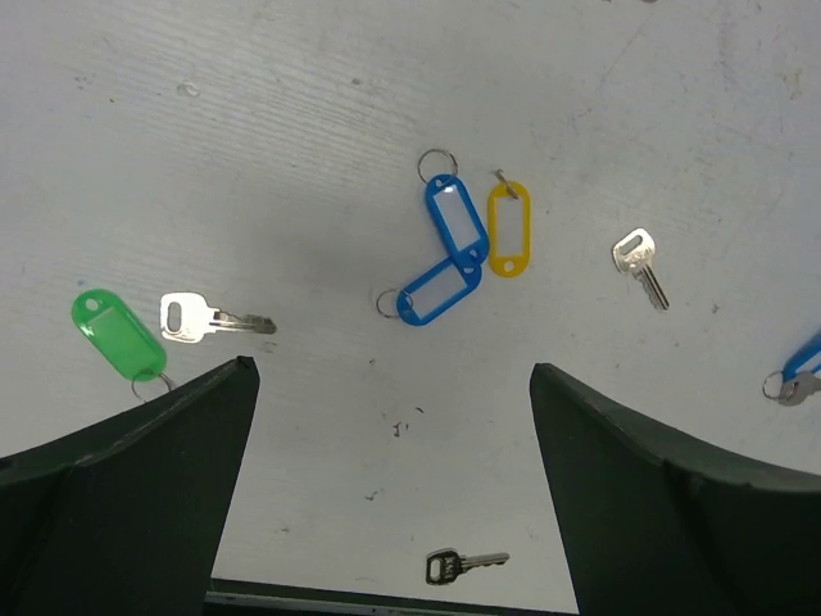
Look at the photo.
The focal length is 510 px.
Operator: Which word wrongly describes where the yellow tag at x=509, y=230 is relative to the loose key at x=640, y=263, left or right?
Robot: Right.
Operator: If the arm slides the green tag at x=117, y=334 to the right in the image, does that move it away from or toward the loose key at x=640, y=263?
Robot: Toward.
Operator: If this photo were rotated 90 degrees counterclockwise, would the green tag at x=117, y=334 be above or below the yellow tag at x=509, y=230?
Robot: Below.
